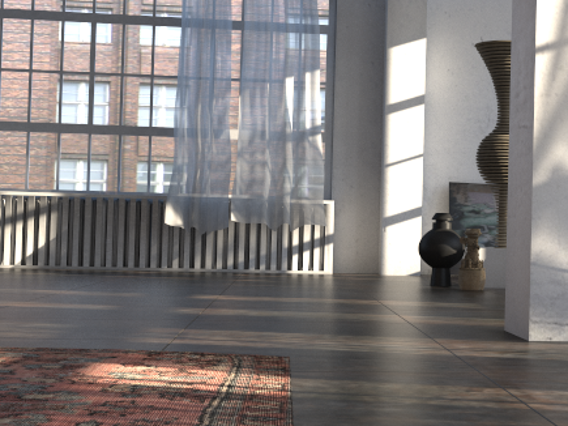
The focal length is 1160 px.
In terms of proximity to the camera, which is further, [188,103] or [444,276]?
[188,103]

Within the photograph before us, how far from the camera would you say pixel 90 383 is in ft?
11.1

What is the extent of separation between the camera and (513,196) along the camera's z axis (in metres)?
5.46

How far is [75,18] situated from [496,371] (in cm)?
1095

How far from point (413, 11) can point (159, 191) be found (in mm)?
3656

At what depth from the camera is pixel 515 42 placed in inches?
218

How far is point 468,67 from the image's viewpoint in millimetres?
13991

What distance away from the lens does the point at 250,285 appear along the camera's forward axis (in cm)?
1016

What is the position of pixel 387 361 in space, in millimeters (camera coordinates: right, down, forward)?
(370, 532, 4149)

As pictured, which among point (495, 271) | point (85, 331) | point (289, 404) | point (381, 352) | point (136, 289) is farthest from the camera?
point (495, 271)

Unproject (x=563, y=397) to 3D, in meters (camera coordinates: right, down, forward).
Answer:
(0.79, 0.53, 3.21)

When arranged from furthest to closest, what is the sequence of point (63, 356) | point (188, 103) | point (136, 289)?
point (188, 103) → point (136, 289) → point (63, 356)

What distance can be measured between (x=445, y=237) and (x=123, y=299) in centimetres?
391

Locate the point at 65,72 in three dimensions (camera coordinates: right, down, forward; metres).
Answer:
(-2.50, -1.63, 13.96)

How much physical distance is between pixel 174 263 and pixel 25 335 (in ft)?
28.0

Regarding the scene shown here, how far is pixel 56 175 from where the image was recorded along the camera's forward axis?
13.9m

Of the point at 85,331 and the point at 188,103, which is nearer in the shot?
the point at 85,331

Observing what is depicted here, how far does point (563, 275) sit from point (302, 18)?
9.18 m

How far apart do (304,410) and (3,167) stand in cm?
1149

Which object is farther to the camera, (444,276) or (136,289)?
(444,276)

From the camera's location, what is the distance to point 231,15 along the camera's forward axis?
45.2ft

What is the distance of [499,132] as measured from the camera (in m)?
10.7

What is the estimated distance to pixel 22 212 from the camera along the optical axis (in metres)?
13.6
